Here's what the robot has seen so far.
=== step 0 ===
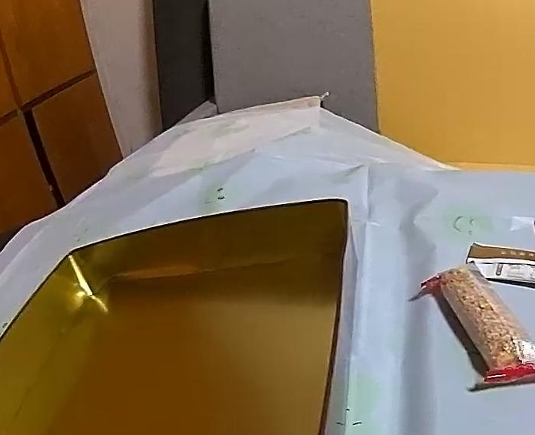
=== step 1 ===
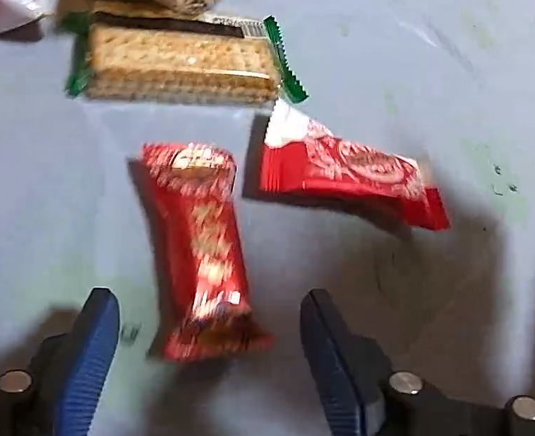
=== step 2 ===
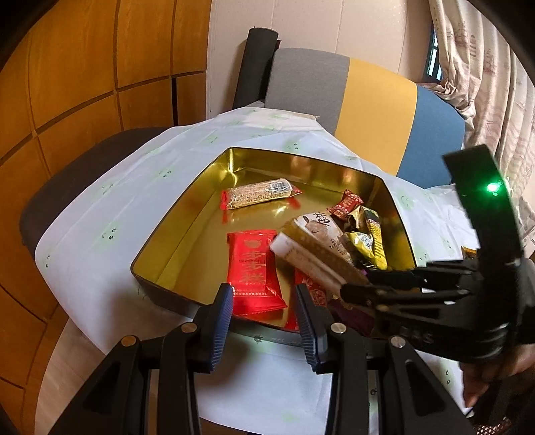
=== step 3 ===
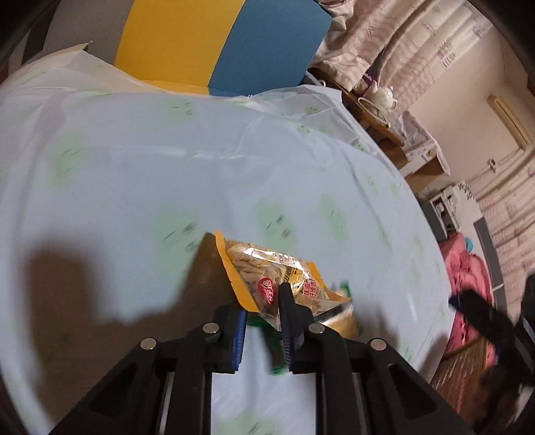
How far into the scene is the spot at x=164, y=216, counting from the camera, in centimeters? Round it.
16 centimetres
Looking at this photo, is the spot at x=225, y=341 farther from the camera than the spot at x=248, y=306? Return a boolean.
false
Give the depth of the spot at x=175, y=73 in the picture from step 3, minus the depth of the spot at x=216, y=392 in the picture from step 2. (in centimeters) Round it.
40 centimetres
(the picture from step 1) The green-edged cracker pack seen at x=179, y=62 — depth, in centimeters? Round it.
18 centimetres
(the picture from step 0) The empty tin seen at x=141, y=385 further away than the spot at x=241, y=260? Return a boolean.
false
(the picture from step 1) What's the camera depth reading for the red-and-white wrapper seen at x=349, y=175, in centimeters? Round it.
18 centimetres
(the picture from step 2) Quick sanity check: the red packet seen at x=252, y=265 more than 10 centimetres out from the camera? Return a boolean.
true
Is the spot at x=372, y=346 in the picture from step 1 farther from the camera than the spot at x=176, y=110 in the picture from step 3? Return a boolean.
false
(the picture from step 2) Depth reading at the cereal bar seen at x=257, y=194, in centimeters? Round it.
28 centimetres
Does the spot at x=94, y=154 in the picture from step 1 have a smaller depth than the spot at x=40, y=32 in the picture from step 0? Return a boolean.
true
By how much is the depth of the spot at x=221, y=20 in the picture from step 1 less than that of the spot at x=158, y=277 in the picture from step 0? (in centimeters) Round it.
24 centimetres
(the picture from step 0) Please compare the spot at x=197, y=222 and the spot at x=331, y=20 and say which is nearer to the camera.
the spot at x=197, y=222
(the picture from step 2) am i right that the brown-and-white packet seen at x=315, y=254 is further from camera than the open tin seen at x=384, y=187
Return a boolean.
false
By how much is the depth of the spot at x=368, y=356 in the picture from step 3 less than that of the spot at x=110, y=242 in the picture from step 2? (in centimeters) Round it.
17 centimetres
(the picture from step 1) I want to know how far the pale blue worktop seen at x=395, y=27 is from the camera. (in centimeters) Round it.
28 centimetres
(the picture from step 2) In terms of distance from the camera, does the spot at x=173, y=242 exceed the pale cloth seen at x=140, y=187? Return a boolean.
false
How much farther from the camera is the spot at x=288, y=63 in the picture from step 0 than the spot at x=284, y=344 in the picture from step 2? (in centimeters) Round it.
88 centimetres
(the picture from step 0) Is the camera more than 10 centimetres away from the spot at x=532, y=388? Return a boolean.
true
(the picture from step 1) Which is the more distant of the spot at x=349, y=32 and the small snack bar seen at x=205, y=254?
the spot at x=349, y=32
